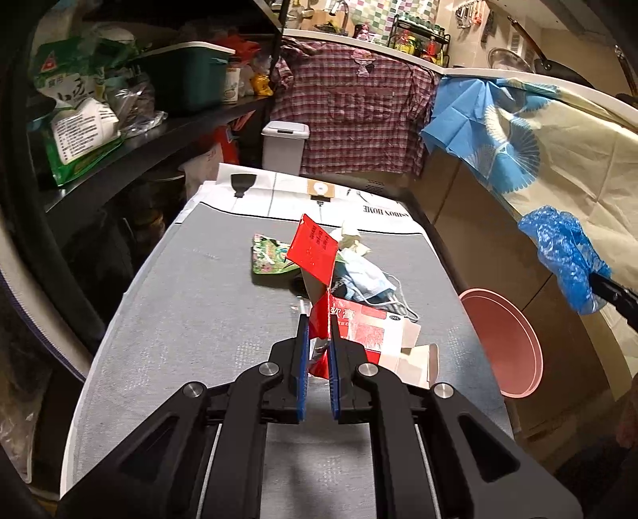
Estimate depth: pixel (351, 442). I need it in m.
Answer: 0.176m
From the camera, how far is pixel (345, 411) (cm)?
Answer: 6.3cm
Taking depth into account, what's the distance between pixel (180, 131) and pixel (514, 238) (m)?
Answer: 0.817m
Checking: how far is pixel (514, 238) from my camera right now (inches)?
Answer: 20.7in
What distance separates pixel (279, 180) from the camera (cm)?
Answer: 47.8cm
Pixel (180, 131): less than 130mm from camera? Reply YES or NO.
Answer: NO
